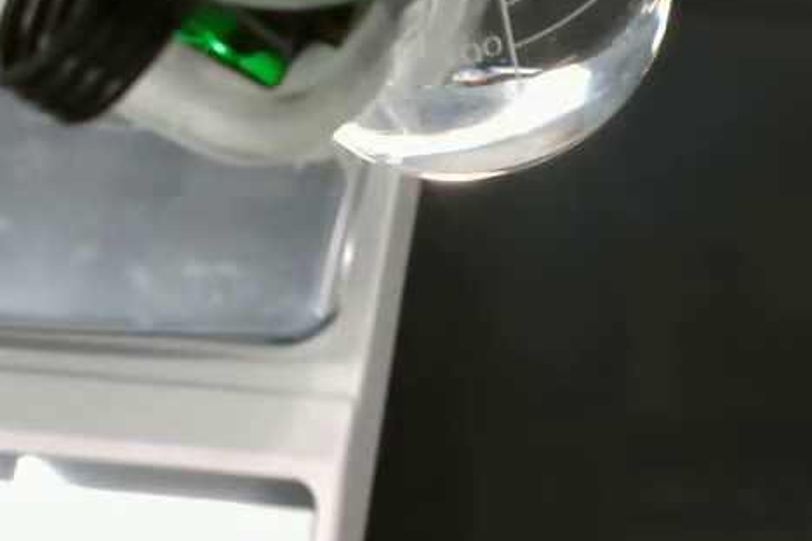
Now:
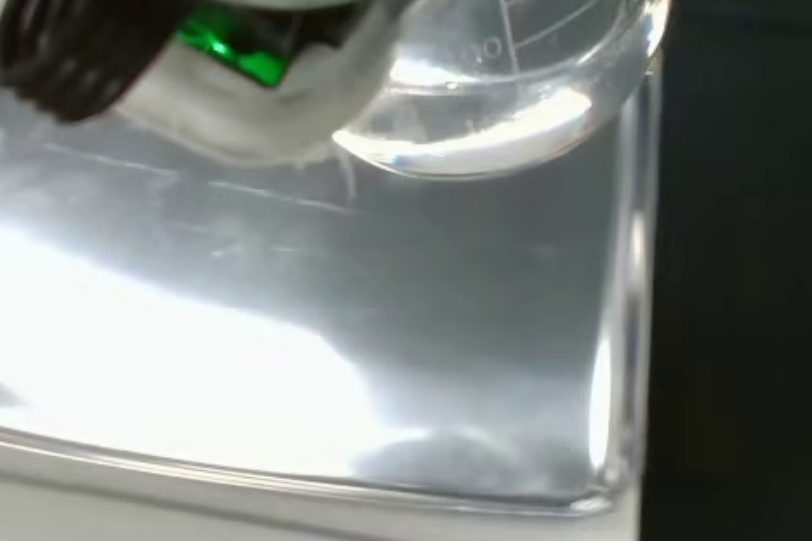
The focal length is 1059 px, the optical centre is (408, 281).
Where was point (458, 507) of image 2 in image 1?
[214, 347]
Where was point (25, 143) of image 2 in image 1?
out of view
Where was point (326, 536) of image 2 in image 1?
[106, 378]
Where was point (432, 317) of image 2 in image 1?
[198, 207]
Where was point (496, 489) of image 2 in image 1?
[242, 329]
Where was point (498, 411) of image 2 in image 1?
[247, 272]
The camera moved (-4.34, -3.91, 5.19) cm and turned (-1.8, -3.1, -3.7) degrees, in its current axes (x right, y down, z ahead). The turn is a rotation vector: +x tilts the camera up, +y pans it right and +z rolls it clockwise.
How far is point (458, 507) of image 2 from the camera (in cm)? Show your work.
Match in image 1: (214, 347)
Lens distortion: small
With the camera's turn undone = (214, 347) rotated by (1.8, 3.1, 3.7) degrees = (270, 303)
Disparity in y = 303 - 507 = -204 px
Pixels from centre = 303 - 281 = 22 px
Depth = (focal length * move down - pixels from centre * move ahead) / disparity = (1059 * (-3.91) - 22 * 5.19) / (-204) = (-4140.69 - 114.18) / (-204) = -4254.87 / (-204) = 20.9 cm
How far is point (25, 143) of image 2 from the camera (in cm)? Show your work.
Match in image 1: out of view, so can't triangulate
Depth: about 26.4 cm
